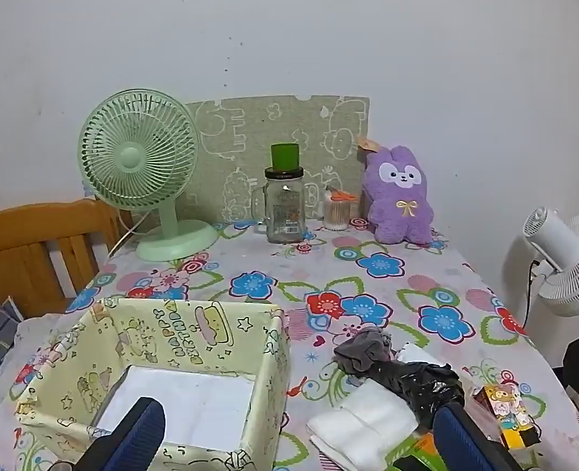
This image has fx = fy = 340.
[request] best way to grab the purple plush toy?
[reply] Gentle squeeze around its soft body
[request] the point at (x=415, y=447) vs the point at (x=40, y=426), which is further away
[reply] point at (x=415, y=447)
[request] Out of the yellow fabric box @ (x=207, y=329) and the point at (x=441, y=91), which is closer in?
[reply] yellow fabric box @ (x=207, y=329)
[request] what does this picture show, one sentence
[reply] A gripper's view of a flower-patterned table holding an open printed box, a green fan, a glass jar, a purple plush toy and a small pile of cloths and plastic.
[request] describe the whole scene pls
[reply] A table with a colourful floral cover stands against a plain wall, with a green fan, a glass jar with a green block on top and a purple plush toy along the back. An open pale yellow cartoon-print box is at the front left, and a pile of cloths and a black plastic bag is at the front right. Two dark gripper fingers show at the bottom edge, and part of a white fan is visible on the right.
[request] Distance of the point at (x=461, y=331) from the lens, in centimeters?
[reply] 38.4
